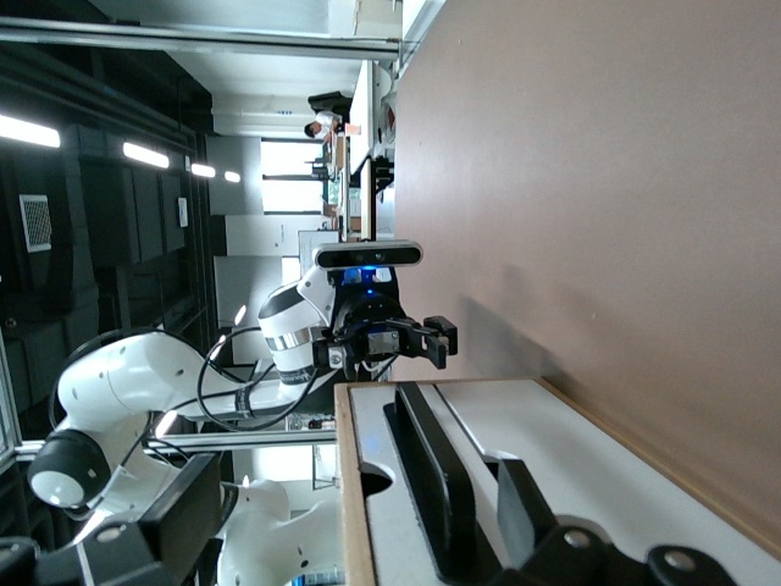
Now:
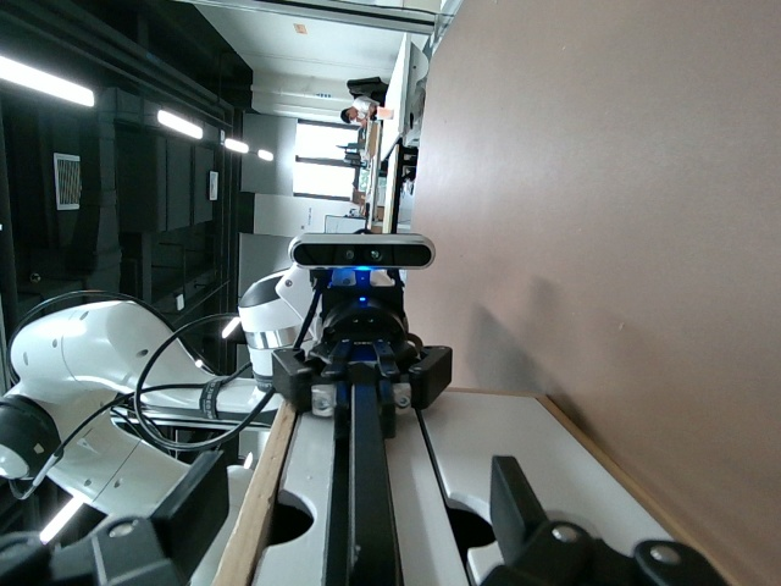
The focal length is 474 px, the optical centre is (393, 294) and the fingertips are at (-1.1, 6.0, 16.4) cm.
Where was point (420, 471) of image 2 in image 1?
[455, 437]
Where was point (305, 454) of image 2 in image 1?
[370, 434]
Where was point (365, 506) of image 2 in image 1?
[439, 453]
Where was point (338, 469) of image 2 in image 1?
[398, 440]
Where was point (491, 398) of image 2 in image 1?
[494, 383]
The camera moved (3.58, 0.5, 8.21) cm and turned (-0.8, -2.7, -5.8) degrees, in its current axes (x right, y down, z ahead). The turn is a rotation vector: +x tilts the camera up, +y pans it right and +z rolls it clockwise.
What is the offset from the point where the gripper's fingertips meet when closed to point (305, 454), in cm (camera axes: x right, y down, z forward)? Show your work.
Match in image 1: (370, 434)
Lens distortion: small
Without the rotation = (370, 434) rotated by (0.8, 2.7, 5.8) degrees = (379, 425)
Shift in x = 379 - 305 = 74 px
Pixels from centre = 379 - 393 = -14 px
Depth = (focal length * move right - pixels from centre * move ahead) / shift = (474 * 3.58 - (-14) * 8.21) / 74 = (1696.92 - (-114.94)) / 74 = 1811.86 / 74 = 24.5 cm
Right of the camera = (x - centre x) * depth / focal length = (305 - 393) * 24.5 / 474 = -4.5 cm
Down from the camera = (y - centre y) * depth / focal length = (454 - 294) * 24.5 / 474 = 8.3 cm
Offset = (right, down, depth) - fingertips = (-4.5, 8.3, 24.5) - (-1.1, 6.0, 16.4) = (-3.4, 2.3, 8.1) cm
Would the fingertips close on that exact spot? no
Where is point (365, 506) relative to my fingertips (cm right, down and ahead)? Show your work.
Match in image 1: (439, 453)
Lens distortion: small
Without the rotation = (439, 453) rotated by (0.8, 2.7, 5.8) degrees = (445, 451)
Shift in x = 445 - 365 = 80 px
Pixels from centre = 445 - 393 = 52 px
Depth = (focal length * move right - pixels from centre * move ahead) / shift = (474 * 3.58 - 52 * 8.21) / 80 = (1696.92 - 426.92) / 80 = 1270 / 80 = 15.9 cm
Right of the camera = (x - centre x) * depth / focal length = (365 - 393) * 15.9 / 474 = -0.9 cm
Down from the camera = (y - centre y) * depth / focal length = (506 - 294) * 15.9 / 474 = 7.1 cm
Offset = (right, down, depth) - fingertips = (-0.9, 7.1, 15.9) - (-1.1, 6.0, 16.4) = (0.2, 1.1, -0.5) cm
Would the fingertips close on that exact spot? maybe
